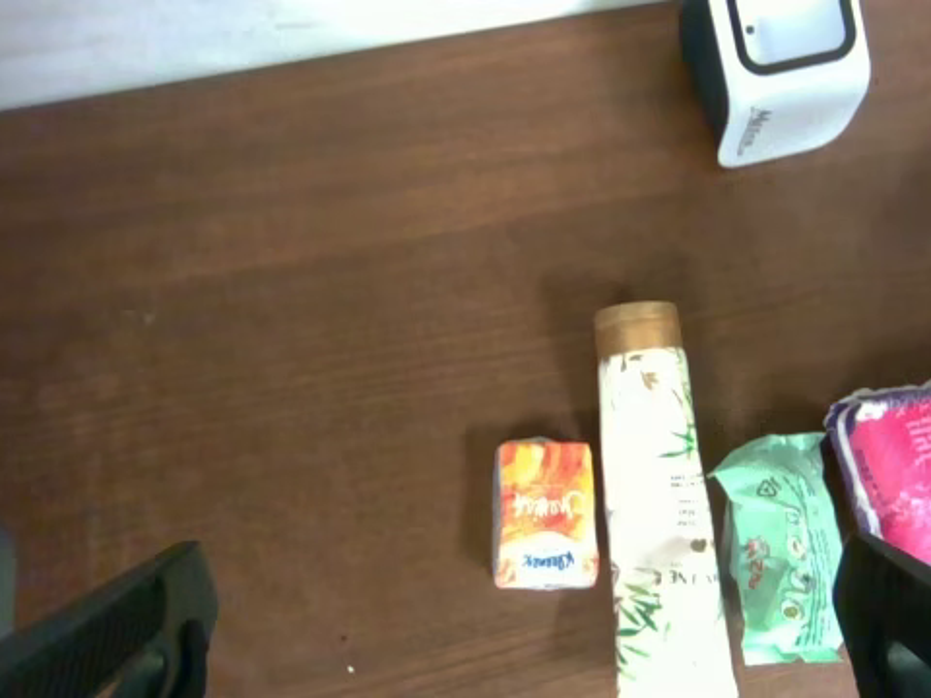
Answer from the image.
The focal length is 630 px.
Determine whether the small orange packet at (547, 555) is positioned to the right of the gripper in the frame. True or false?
True
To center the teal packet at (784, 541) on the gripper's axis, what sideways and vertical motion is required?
Aligning the claw with the teal packet at (784, 541) in gripper coordinates takes 5.0 inches to the right and 5.9 inches down.
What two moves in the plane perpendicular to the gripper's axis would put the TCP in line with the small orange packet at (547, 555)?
Move the gripper 0.4 inches to the right and 6.7 inches down.
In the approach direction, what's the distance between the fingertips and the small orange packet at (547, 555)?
Close to 7.1 inches.
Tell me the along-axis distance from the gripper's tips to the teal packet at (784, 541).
I'd say 6.6 inches.
